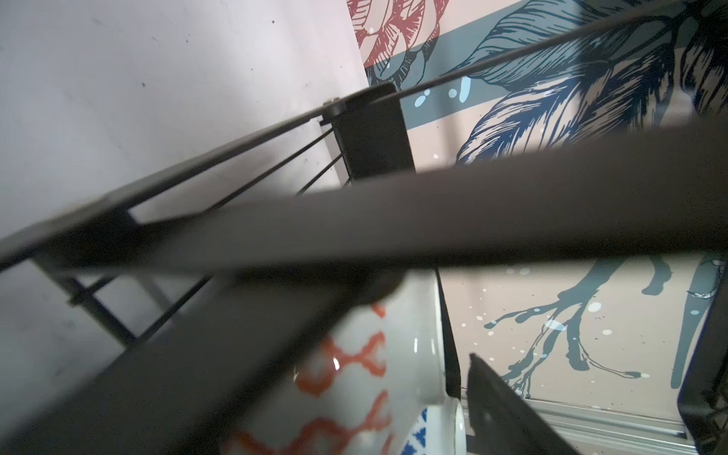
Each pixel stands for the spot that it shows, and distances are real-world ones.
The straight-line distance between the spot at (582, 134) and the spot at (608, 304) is 25.8 cm.
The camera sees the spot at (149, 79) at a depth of 10.1 cm.
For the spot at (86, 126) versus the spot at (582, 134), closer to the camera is the spot at (86, 126).
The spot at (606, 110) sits 29.0 cm from the camera.
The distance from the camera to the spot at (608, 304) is 39.2 cm.
